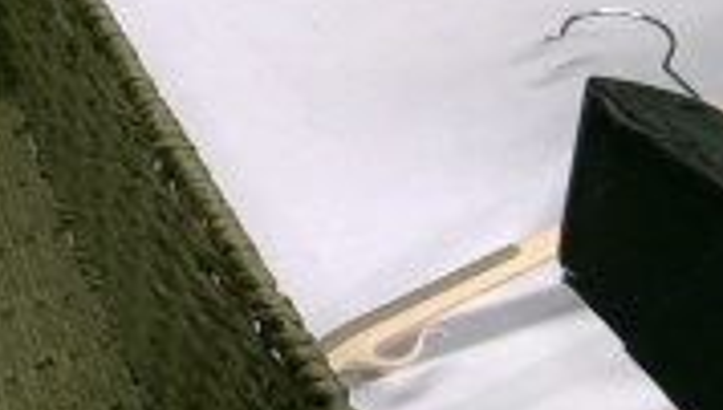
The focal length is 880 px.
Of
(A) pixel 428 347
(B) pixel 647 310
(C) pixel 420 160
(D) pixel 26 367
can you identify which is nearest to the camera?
(B) pixel 647 310

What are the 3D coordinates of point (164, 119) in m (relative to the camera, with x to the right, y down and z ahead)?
(-0.045, -0.020, 0.198)

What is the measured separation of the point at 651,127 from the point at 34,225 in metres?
0.26

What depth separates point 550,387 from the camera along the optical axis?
31.8 centimetres

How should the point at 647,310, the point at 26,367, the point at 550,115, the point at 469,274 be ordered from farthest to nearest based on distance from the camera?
the point at 550,115
the point at 469,274
the point at 26,367
the point at 647,310

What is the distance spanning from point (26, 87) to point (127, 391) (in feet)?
0.41

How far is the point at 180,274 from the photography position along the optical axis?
211 millimetres

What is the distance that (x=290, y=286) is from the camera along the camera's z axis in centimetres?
31.9

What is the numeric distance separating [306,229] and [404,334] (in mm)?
53

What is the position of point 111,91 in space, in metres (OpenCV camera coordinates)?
(-0.065, -0.029, 0.220)

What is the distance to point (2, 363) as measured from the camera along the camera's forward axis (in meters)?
0.27

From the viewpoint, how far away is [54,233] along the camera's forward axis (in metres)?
0.31

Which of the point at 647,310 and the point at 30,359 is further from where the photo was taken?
the point at 30,359

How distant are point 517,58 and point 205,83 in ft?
0.49

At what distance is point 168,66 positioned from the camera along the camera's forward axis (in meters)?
0.38

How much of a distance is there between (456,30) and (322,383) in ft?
0.99

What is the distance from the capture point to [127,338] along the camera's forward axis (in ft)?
0.90

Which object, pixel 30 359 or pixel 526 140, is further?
pixel 526 140

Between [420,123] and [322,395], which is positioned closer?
[322,395]

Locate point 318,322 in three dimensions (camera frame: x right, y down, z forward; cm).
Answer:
(-1.6, 4.0, 31.2)

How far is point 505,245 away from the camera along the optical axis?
0.35m

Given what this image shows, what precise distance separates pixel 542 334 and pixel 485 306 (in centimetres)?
2.1

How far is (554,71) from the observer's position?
430 millimetres
